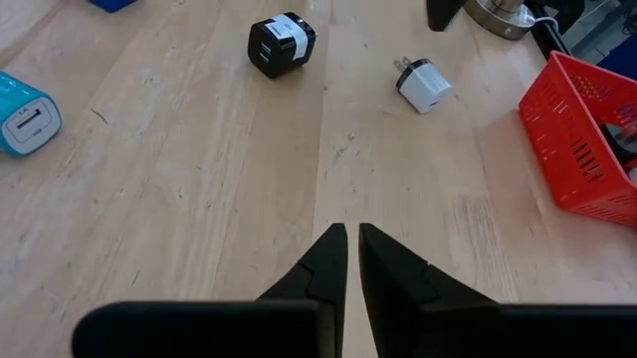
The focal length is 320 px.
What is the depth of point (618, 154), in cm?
27.7
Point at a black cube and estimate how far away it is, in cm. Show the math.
Location: (281, 45)
Endpoints: (250, 58), (311, 28)
Size in the image = sqrt((311 - 250)^2 + (58 - 28)^2) = 68 px
Physical size: about 5.0 cm
Distance from the camera = focal length * physical size / size in the image = 320 * 5.0 / 68 = 23.5 cm
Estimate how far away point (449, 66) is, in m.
0.337
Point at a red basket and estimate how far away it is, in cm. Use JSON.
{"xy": [587, 140], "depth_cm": 24.5}
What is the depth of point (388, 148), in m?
0.242
